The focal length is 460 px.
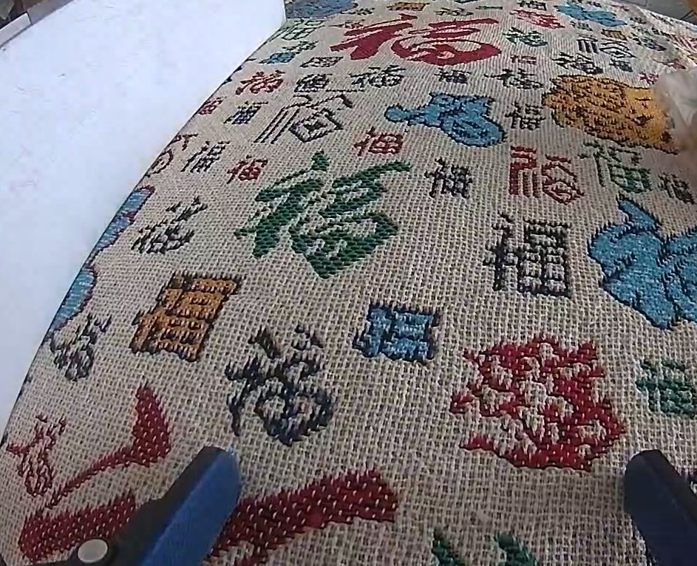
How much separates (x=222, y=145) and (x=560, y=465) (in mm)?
208

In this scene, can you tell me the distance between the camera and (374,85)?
246 millimetres

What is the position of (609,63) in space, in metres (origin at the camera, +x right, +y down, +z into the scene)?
(0.179, -0.166, 0.263)

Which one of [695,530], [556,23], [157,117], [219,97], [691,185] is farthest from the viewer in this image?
[556,23]

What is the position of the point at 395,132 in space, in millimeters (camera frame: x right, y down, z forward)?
(21, -72, 209)

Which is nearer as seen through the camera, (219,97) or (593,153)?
(593,153)

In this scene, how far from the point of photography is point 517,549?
0.292 ft

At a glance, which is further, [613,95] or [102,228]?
[613,95]

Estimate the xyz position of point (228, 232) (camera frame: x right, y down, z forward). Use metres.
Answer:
(-0.048, -0.020, 0.176)

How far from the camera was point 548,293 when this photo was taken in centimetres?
13.7

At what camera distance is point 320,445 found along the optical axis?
115 mm

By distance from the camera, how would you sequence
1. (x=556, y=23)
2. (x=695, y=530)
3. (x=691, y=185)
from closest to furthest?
1. (x=695, y=530)
2. (x=691, y=185)
3. (x=556, y=23)

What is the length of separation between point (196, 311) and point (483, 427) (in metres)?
0.10

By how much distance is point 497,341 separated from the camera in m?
0.13

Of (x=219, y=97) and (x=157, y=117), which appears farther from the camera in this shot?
(x=219, y=97)

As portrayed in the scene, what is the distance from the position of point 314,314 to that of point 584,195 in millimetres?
119

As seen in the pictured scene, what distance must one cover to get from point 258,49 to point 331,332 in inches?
10.91

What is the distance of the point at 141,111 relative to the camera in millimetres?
203

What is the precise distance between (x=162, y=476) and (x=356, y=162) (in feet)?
0.48

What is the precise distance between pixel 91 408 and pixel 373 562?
0.10 m

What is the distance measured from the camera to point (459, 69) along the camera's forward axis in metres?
0.25

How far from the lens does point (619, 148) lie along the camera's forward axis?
0.19 m

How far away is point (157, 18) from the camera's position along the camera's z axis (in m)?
0.20
